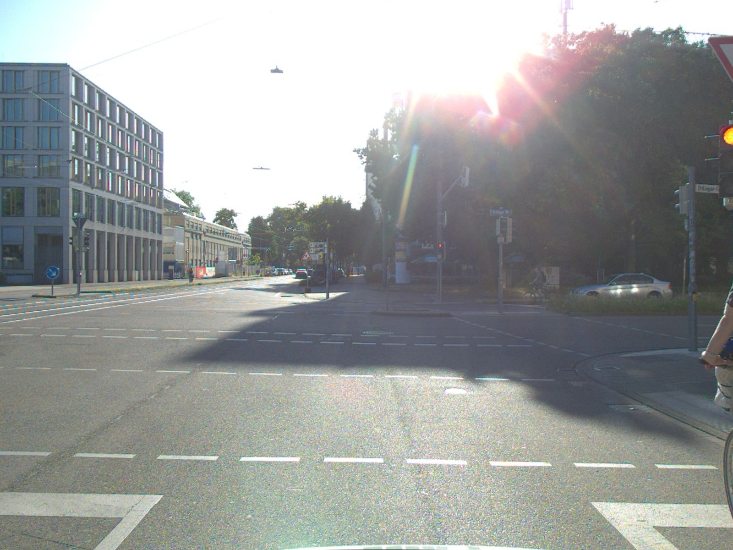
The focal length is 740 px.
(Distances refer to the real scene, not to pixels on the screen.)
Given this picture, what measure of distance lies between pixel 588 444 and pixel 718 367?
287 centimetres

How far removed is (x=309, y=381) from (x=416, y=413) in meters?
2.63

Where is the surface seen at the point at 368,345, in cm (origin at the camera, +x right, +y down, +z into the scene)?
(5, 144, 1588)

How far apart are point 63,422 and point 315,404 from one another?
2.76 metres

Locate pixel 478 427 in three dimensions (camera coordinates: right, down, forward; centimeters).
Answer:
(118, 153, 773)

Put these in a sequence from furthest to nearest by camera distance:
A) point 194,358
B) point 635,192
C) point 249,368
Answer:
point 635,192
point 194,358
point 249,368

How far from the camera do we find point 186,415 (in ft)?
26.5

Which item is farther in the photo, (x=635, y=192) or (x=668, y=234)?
(x=635, y=192)

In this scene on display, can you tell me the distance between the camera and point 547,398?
9.43 meters

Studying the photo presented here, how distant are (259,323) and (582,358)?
32.6ft

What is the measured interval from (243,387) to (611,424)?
187 inches

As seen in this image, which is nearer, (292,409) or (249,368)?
(292,409)

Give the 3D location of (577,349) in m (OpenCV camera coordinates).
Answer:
(4.46, 1.49, 15.54)

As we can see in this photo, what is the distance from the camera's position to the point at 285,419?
7892 millimetres

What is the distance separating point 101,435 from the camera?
7084mm

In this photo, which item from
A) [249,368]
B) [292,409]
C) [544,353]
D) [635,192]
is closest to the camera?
[292,409]

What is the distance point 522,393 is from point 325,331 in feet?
31.8

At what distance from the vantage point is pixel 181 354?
13.6 metres

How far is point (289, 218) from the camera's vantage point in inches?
3102

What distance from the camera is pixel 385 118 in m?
51.5

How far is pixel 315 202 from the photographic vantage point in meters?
77.9

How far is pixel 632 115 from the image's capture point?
41.6m

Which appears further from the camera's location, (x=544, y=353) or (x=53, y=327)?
(x=53, y=327)
